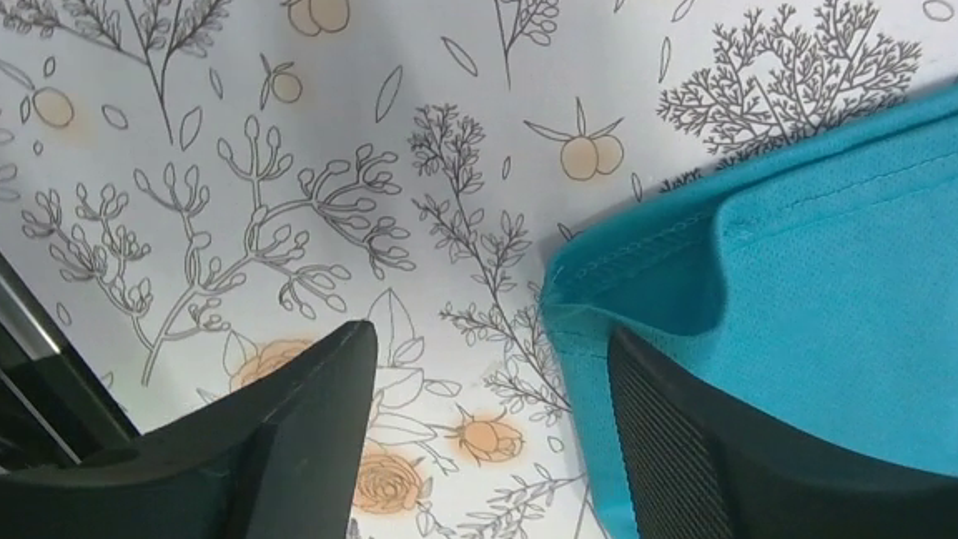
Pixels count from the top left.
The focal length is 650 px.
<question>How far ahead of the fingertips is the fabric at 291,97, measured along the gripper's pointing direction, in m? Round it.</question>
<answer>0.04 m.</answer>
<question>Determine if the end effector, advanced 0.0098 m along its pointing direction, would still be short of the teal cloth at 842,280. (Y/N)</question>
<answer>Y.</answer>
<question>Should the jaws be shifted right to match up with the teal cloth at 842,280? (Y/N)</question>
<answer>Y.</answer>
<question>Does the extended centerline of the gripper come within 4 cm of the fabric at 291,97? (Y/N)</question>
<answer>N.</answer>
